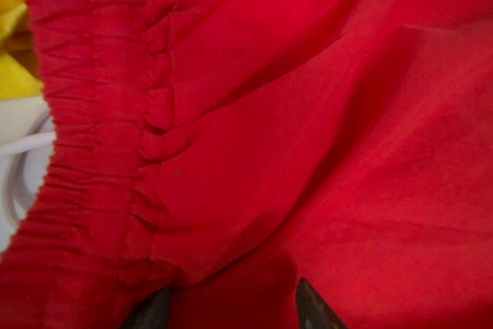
How far in the gripper's pointing direction does the white drawstring near (9, 150) lie beyond the fingertips? Don't use digits.
two centimetres
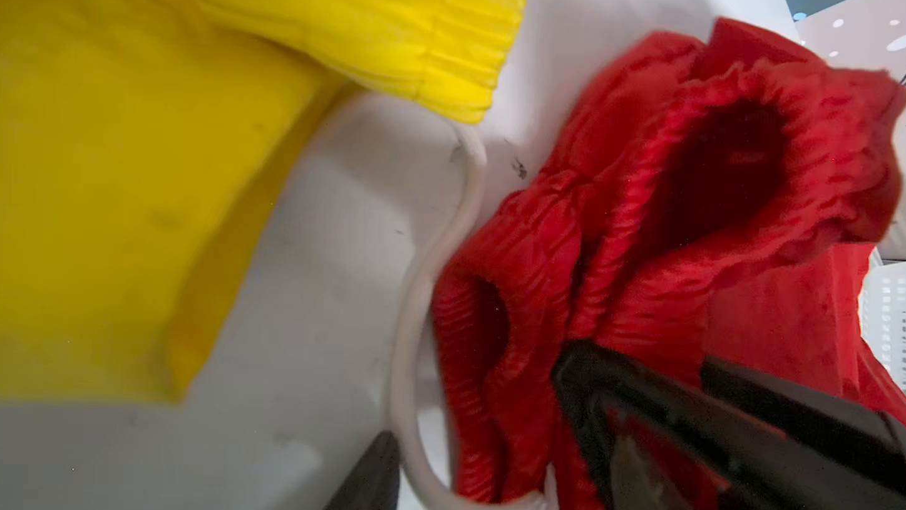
How far in the gripper's pointing direction does the red waistband near (489, 429) lie beyond the fingertips? Don't use digits.
one centimetre
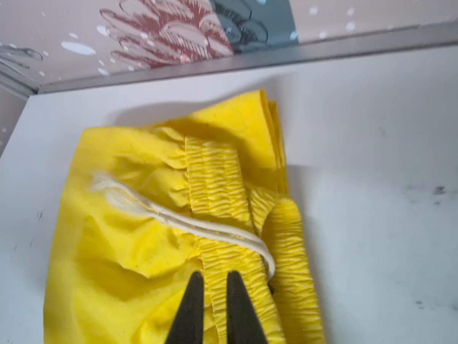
How far in the gripper's pointing direction does the drawstring near (186, 223) lie beyond the fingertips? Don't use digits.
nine centimetres
